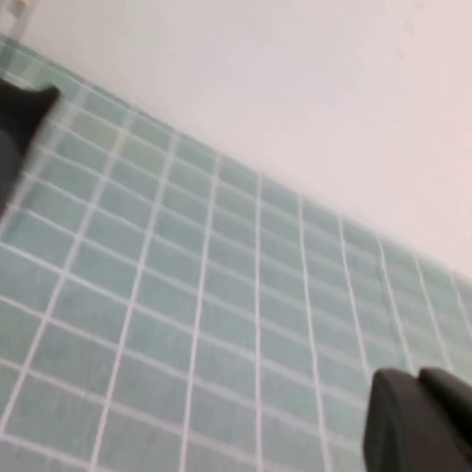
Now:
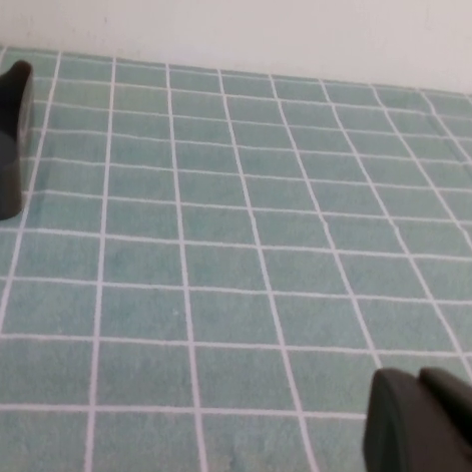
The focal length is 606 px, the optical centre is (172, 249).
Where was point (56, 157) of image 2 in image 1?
[49, 182]
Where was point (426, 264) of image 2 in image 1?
[329, 400]
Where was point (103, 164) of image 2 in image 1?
[88, 204]
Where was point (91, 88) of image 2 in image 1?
[101, 126]
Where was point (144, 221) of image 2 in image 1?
[105, 272]
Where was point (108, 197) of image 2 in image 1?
[81, 238]
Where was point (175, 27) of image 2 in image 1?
[195, 101]
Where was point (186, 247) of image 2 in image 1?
[133, 310]
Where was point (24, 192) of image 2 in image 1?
[8, 205]
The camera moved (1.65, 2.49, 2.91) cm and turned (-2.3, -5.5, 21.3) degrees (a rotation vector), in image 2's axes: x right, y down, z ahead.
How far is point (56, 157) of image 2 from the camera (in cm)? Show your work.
Same point in image 1: (49, 182)
Lens distortion: small
With the camera's turn undone = (49, 182) rotated by (2.3, 5.5, -21.3) degrees = (87, 197)
Parallax in y = 197 - 157 = 40 px
Pixels from centre = 197 - 249 = -52 px
Depth = (focal length · move down - pixels from centre · move ahead) / parallax = (606 · 2.49 - (-52) · 2.91) / 40 = (1508.94 - (-151.32)) / 40 = 1660.26 / 40 = 41.5 cm
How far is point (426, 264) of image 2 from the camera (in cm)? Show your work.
Same point in image 1: (329, 400)
Lens distortion: small
With the camera's turn undone = (329, 400) rotated by (2.3, 5.5, -21.3) degrees = (432, 300)
Parallax in y = 300 - 264 = 36 px
Pixels from centre = 300 - 249 = 51 px
Depth = (focal length · move down - pixels from centre · move ahead) / parallax = (606 · 2.49 - 51 · 2.91) / 36 = (1508.94 - 148.41) / 36 = 1360.53 / 36 = 37.8 cm
